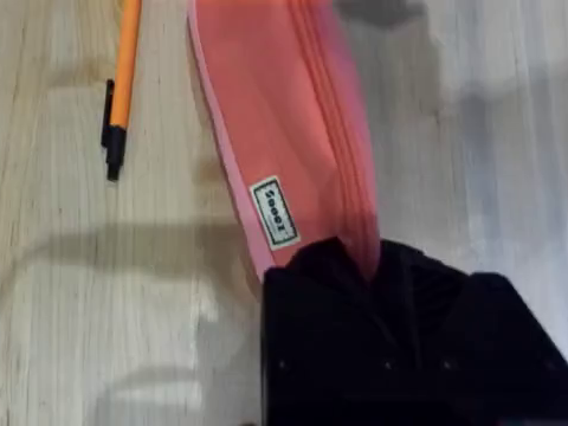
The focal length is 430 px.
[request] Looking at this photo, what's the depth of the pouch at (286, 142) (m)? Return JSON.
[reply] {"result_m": 0.203}
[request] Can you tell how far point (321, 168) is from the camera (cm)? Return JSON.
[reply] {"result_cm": 19.1}
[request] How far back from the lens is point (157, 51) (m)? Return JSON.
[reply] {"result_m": 0.277}
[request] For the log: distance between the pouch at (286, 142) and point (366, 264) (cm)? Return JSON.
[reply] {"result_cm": 6.9}
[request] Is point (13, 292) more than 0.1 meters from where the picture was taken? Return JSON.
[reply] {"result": true}
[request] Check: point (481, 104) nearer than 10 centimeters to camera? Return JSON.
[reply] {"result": false}
